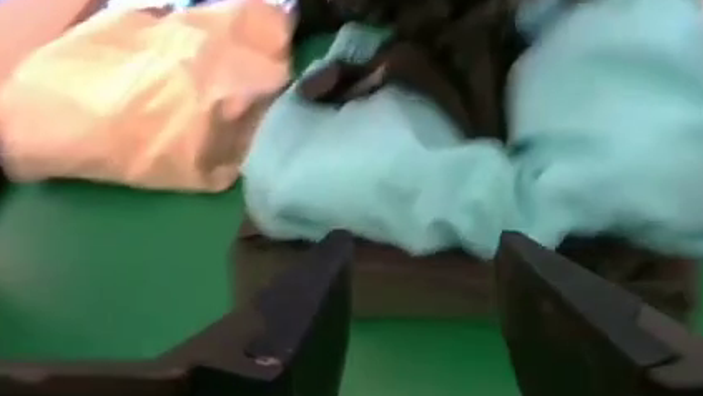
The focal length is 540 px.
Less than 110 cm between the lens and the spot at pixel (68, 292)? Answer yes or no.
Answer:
yes
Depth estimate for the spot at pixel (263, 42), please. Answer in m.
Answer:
0.554 m
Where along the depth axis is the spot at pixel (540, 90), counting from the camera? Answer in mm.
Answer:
230 mm
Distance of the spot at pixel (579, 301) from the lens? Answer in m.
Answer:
0.074 m
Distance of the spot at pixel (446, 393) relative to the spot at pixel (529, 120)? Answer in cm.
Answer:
16.4 cm
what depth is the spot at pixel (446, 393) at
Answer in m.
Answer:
0.304 m
